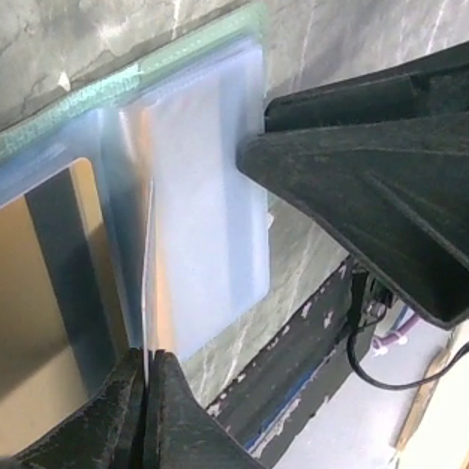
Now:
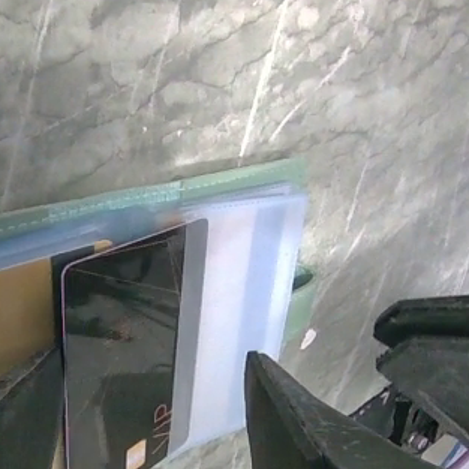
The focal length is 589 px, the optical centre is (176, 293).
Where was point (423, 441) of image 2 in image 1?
[381, 308]
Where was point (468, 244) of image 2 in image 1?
hidden
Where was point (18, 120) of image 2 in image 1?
out of view
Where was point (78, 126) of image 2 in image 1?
out of view
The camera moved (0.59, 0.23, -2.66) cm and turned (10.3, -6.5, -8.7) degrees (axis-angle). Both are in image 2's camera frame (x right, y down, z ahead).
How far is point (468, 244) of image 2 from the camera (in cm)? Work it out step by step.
In image 1: hidden, so can't triangulate
Estimated depth ≈ 34.4 cm
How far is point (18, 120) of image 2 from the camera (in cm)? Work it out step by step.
In image 1: out of view, so can't triangulate
Estimated depth ≈ 13.7 cm
